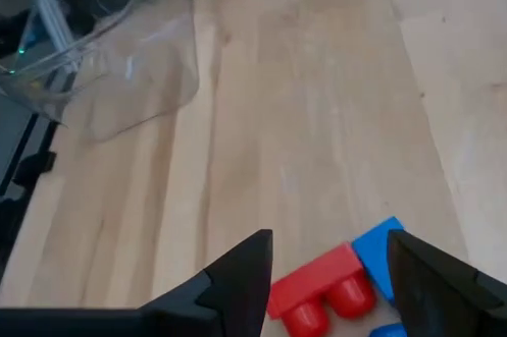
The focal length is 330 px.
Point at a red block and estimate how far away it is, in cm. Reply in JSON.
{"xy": [330, 279], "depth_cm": 19.3}
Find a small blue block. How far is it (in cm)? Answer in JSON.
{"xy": [370, 244], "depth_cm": 19.2}
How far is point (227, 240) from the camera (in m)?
0.26
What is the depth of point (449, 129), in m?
0.24
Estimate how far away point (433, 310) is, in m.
0.08
